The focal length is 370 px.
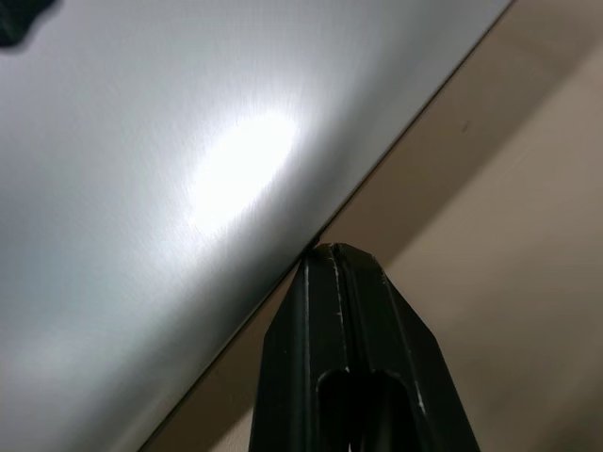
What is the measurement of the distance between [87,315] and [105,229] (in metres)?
0.019

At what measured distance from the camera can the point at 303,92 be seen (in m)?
0.079

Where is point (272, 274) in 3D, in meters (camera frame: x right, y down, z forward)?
(-0.006, 0.012, 0.085)

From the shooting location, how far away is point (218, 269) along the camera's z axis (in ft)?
0.263

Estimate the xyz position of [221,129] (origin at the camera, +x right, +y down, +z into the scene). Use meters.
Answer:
(-0.016, -0.020, 0.078)

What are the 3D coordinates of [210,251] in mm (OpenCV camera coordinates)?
(-19, 6, 79)

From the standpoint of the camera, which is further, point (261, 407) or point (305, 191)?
point (305, 191)

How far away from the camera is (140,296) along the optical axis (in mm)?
77

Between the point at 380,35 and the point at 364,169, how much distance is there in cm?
2.9

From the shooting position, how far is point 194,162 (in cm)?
7.7

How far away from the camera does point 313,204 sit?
0.277 feet

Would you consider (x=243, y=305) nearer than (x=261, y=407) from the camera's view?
No

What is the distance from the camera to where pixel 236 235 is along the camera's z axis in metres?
0.080

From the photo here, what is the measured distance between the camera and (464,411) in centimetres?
5.6

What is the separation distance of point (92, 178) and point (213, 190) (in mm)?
24

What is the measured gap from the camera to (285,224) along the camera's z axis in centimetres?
8.3

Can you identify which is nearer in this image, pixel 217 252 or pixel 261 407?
pixel 261 407

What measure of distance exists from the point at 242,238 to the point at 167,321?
24 millimetres

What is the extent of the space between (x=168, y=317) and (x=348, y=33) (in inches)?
2.83

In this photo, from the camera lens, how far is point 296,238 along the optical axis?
85mm

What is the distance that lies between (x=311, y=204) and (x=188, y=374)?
4.9 centimetres
